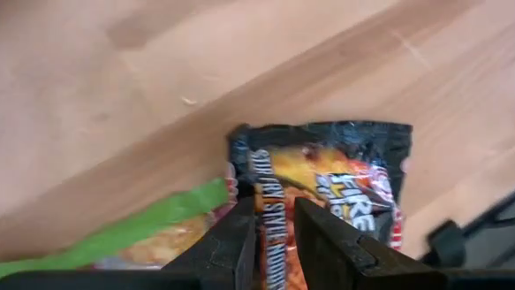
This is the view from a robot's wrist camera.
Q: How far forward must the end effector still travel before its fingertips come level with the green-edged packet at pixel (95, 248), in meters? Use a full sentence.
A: The forward offset of the green-edged packet at pixel (95, 248) from the gripper's fingertips along the approach axis is 0.017 meters.
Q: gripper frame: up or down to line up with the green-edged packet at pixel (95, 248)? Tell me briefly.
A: It's down in the gripper's frame.
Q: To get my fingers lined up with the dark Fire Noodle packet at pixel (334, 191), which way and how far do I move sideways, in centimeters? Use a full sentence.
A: Lining my fingers up with the dark Fire Noodle packet at pixel (334, 191) takes a sideways move of 3.1 centimeters right.
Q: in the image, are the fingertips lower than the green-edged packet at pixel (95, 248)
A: No.
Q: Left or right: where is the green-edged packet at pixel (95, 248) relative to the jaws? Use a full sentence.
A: To center on the green-edged packet at pixel (95, 248), the arm must translate left.
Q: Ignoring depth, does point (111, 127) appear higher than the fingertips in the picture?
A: Yes.
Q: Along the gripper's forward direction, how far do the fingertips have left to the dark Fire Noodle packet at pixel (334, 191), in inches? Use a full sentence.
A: Looking down the gripper's axis, the fingertips are behind the dark Fire Noodle packet at pixel (334, 191) by 1.0 inches.
